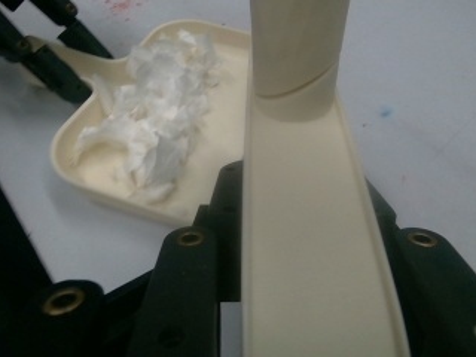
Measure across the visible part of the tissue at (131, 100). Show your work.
True size ≈ 7.8 cm
Endpoints: (94, 86), (199, 128)
Size in pixels = √((199 − 94)² + (128 − 86)²) = 113 px
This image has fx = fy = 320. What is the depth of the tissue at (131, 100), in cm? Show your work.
Distance from the camera = focal length × true size ÷ size in pixels = 320 × 7.8 ÷ 113 = 22.1 cm
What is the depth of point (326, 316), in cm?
6.2
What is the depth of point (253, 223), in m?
0.08
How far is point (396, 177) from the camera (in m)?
0.20
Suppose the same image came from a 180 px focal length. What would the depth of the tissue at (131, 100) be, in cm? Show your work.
Distance from the camera = focal length × true size ÷ size in pixels = 180 × 7.8 ÷ 113 = 12.4 cm
